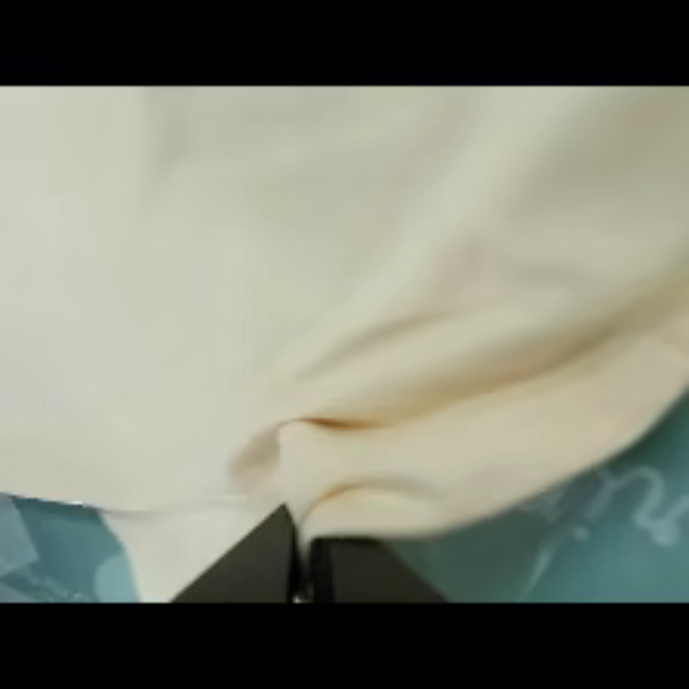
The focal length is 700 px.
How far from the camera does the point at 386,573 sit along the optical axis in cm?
14.3

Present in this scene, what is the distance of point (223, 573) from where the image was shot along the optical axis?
14.2 cm
